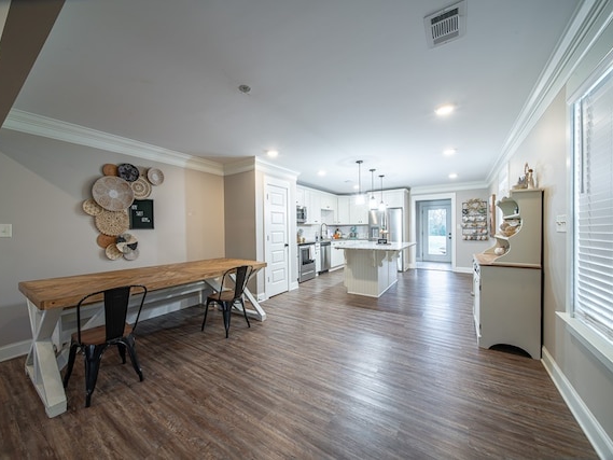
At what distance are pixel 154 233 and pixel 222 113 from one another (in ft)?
6.84

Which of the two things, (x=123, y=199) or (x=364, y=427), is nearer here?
(x=364, y=427)

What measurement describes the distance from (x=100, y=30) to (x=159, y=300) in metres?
2.93

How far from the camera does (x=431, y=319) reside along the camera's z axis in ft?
11.4

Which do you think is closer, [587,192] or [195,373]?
[587,192]

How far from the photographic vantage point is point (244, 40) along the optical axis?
1592 mm

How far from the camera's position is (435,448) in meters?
1.47

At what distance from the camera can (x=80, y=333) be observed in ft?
6.02

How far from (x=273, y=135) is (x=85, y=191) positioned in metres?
2.39

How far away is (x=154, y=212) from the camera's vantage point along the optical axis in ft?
11.6

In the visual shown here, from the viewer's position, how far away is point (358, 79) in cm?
206

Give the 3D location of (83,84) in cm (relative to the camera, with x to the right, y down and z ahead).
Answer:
(-185, -120, 197)

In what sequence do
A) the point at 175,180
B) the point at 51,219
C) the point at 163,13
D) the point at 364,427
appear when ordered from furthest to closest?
the point at 175,180 → the point at 51,219 → the point at 364,427 → the point at 163,13

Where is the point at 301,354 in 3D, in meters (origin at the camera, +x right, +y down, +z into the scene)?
(-0.06, 1.26, 2.51)

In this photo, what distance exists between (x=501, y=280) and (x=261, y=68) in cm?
294

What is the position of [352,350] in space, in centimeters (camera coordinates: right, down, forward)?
(47, 125, 261)

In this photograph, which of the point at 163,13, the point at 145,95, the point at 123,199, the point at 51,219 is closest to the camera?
the point at 163,13

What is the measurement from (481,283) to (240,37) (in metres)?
3.04

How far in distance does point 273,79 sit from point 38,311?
2.68 metres

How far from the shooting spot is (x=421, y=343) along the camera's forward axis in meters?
2.79

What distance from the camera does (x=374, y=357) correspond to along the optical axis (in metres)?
2.48

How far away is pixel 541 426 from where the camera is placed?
65.1 inches

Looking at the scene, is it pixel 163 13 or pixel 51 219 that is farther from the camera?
pixel 51 219
